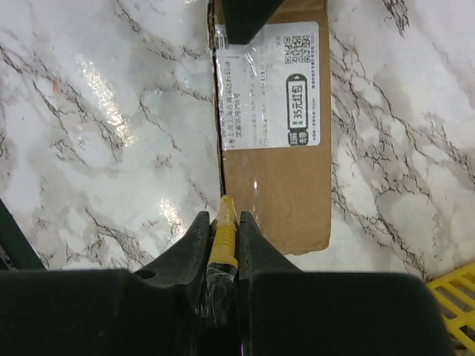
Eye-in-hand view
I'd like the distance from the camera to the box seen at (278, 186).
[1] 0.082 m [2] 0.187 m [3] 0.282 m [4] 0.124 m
[2] 0.187 m
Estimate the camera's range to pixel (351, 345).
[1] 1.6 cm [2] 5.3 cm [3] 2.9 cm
[3] 2.9 cm
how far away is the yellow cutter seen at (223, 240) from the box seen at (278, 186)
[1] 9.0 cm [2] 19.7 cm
[1] 9.0 cm
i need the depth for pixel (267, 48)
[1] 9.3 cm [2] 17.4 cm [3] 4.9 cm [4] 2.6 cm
[2] 17.4 cm
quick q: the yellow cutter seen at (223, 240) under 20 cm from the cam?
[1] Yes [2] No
[1] Yes
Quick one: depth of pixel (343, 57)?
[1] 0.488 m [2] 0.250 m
[2] 0.250 m
